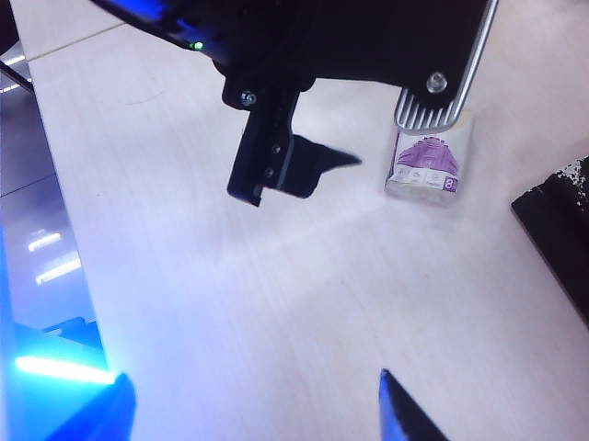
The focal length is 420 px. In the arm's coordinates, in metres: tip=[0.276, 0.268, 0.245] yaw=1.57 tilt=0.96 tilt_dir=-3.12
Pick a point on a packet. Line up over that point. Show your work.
Packet: at (424, 165)
Going straight down, the gripper lands at: (299, 395)
Error right in the image ≈ 0.091 m
Error up in the image ≈ 0.159 m
Image right, in the arm's axes = (cos(yaw), sin(yaw)) = (cos(1.57), sin(1.57)) = (0.001, 1.000)
Image up, in the arm's axes = (-sin(yaw), cos(yaw)) = (-1.000, 0.001)
Move = error right × image right + error up × image up = 0.091 × (0.001, 1.000) + 0.159 × (-1.000, 0.001) = (-0.159, 0.091) m
Goal = tip + move = (0.276, 0.268) + (-0.159, 0.091) = (0.117, 0.359) m
Length of the move = √((-0.159)² + 0.091²) = 0.183 m
Lined up before the move (within 0.02 m)? 0.183 ≥ 0.02, so no
